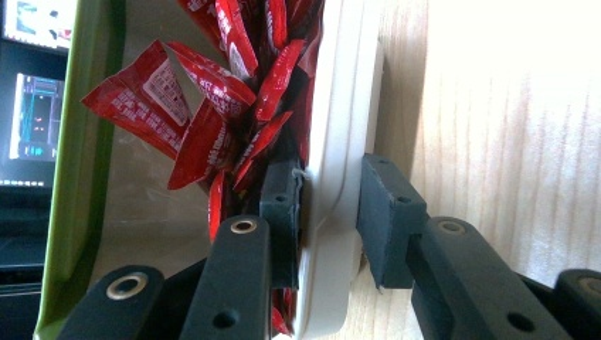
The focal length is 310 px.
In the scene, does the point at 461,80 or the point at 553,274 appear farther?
the point at 461,80

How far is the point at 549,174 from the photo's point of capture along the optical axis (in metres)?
0.092

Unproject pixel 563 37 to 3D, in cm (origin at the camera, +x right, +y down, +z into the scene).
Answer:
(8.0, -4.0, 9.2)

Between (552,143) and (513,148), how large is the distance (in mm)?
10

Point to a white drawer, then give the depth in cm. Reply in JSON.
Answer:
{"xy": [338, 177], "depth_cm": 8.8}

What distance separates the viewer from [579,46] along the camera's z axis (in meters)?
0.088

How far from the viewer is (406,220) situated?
70 millimetres

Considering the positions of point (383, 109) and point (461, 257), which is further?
point (383, 109)

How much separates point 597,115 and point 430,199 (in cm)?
5.8

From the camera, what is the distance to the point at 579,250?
8.5cm

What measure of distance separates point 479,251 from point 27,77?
7.420 feet

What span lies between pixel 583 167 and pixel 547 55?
0.036 metres

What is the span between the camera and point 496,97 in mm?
107

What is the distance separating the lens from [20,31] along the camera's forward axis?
5.215 ft

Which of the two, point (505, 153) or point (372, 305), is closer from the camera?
point (505, 153)

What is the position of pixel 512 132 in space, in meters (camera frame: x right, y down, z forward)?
(0.071, -0.012, 0.102)

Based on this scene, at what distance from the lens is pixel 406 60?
0.145 m

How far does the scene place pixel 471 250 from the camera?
6.1 centimetres
